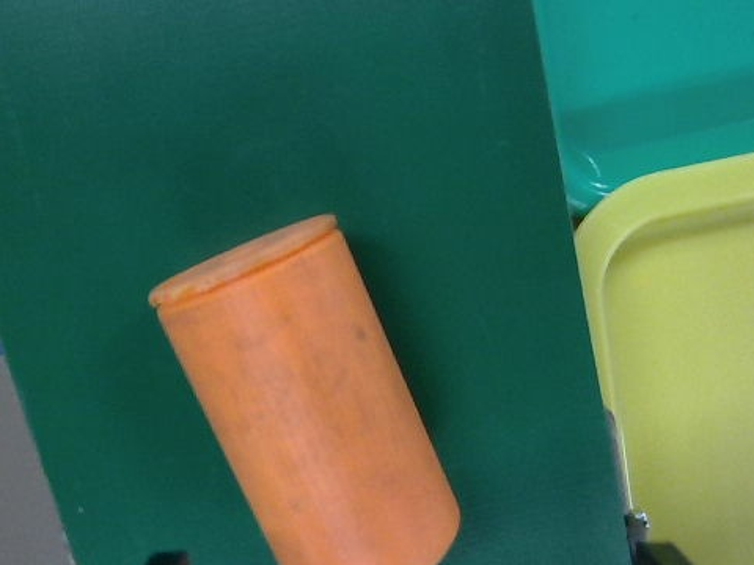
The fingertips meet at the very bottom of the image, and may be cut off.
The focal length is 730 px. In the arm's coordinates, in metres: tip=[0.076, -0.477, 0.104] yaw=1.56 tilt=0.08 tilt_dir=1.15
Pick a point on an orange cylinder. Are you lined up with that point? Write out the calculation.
Orange cylinder: at (272, 325)
Going straight down, the gripper lands at: (406, 561)
Gap right in the picture ≈ -0.027 m
Gap up in the picture ≈ 0.055 m
Picture right, in the arm's axes = (cos(yaw), sin(yaw)) = (cos(1.56), sin(1.56)) = (0.011, 1.000)
Picture up, in the arm's axes = (-sin(yaw), cos(yaw)) = (-1.000, 0.011)
Move = gap right × picture right + gap up × picture up = -0.027 × (0.011, 1.000) + 0.055 × (-1.000, 0.011) = (-0.055, -0.026) m
Goal = tip + move = (0.076, -0.477) + (-0.055, -0.026) = (0.021, -0.503) m
Distance to move = √((-0.055)² + (-0.026)²) = 0.061 m
Lined up (within 0.02 m)? 0.061 ≥ 0.02, so no
